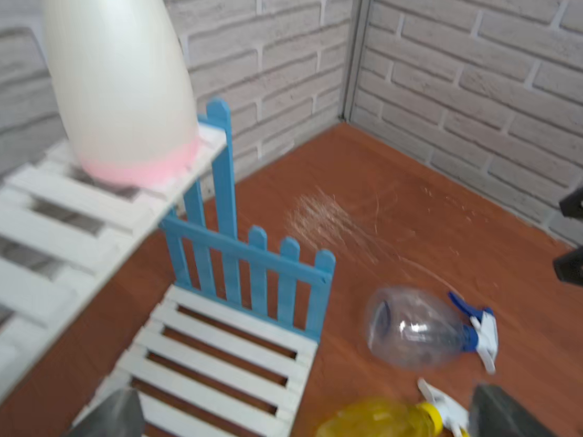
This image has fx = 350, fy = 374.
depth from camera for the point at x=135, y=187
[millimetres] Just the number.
242

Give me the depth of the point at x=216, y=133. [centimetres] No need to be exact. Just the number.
29

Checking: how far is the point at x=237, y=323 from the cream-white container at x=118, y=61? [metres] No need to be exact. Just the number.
0.37

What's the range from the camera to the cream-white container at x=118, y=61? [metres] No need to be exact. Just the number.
0.19

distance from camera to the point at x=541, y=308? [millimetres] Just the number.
538

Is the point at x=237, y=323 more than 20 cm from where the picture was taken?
yes

